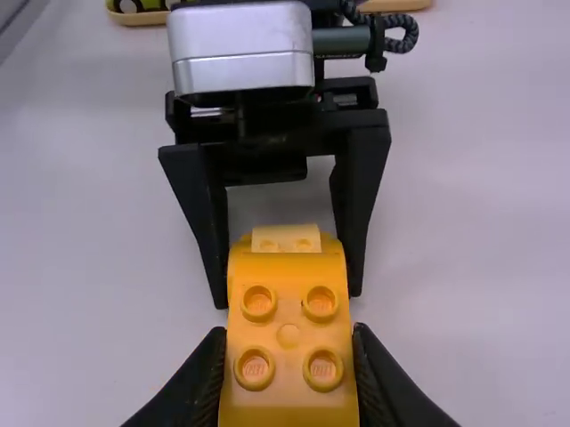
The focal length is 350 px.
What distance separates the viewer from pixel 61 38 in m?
0.366

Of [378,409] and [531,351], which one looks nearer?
[378,409]

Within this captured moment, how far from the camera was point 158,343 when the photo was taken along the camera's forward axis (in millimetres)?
172

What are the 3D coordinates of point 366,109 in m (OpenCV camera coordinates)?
(0.036, -0.048, 0.154)

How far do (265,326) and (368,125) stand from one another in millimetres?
102

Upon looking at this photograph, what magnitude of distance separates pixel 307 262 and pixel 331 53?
0.081 m

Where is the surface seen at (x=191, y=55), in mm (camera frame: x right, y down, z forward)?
(-26, -45, 96)

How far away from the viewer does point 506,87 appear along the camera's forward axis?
11.79 inches

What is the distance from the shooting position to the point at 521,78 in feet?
1.009

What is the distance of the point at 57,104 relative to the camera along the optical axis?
11.59 inches

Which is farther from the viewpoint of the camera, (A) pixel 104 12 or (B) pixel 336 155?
(A) pixel 104 12

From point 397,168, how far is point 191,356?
0.204 metres

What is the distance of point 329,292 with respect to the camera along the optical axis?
9.3 cm

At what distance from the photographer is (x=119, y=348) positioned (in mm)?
171

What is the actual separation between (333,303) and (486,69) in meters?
0.323

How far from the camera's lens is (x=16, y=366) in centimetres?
16.6

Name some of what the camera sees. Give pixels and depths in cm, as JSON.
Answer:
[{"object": "yellow block", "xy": [289, 363], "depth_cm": 8.6}]
